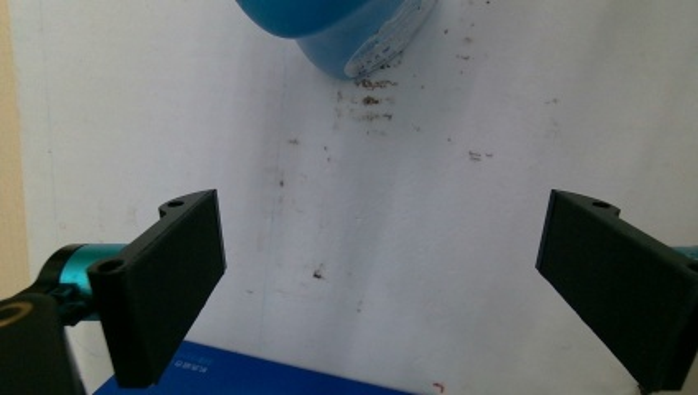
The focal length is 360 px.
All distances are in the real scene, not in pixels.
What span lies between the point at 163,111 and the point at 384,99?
6.27 inches

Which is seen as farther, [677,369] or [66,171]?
[66,171]

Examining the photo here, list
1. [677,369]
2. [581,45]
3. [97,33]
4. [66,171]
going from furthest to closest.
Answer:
[66,171] → [97,33] → [581,45] → [677,369]

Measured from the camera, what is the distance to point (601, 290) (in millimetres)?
80

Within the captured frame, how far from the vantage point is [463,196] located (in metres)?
0.251

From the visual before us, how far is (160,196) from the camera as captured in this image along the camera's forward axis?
27.4cm

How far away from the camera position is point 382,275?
0.890 ft

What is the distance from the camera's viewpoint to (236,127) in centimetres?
25.6

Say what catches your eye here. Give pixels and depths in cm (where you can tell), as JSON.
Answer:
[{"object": "blue box", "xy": [247, 377], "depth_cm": 27.9}, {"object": "bottle", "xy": [330, 28]}]

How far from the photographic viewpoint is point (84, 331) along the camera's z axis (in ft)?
1.017

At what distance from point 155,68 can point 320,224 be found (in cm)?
16.1

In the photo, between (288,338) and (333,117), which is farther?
(288,338)

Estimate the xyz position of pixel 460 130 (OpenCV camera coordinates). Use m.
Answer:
(0.075, -0.045, 0.241)

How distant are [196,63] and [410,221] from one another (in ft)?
0.615

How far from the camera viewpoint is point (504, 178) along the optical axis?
0.245m

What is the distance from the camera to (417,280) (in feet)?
0.884

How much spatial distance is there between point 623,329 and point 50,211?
0.368 meters

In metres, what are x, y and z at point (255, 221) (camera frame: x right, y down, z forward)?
(-0.071, 0.018, 0.271)
